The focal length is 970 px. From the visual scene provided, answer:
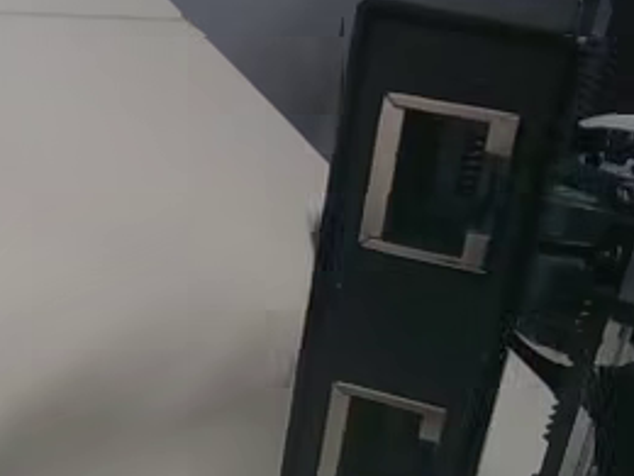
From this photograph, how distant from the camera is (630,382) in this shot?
3.95 inches

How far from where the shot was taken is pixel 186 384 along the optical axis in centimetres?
34.9

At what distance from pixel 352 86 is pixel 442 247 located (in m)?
0.022

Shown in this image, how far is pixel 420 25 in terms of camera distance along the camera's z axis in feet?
0.376

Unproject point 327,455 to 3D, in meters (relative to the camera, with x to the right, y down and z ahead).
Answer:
(0.001, 0.031, 0.134)

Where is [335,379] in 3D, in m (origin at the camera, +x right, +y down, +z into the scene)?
(0.002, 0.019, 0.130)

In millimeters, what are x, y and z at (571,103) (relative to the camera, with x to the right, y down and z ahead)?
(28, -15, 115)

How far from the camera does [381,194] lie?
121 mm

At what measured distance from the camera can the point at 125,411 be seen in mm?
309

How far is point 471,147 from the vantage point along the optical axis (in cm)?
11.7

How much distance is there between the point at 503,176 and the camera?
0.385 ft

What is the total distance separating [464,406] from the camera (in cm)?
12.7

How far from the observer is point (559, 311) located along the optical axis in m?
0.222
